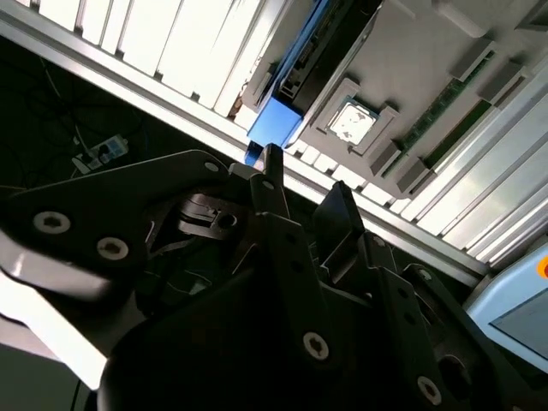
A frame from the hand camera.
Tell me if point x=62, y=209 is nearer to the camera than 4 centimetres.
no
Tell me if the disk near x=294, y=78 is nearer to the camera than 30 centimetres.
yes
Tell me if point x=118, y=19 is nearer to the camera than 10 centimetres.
no
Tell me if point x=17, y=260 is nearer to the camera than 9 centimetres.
yes
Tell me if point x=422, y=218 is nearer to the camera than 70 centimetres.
yes
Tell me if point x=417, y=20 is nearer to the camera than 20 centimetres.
no
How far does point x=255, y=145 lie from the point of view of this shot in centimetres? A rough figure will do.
About 19 centimetres.
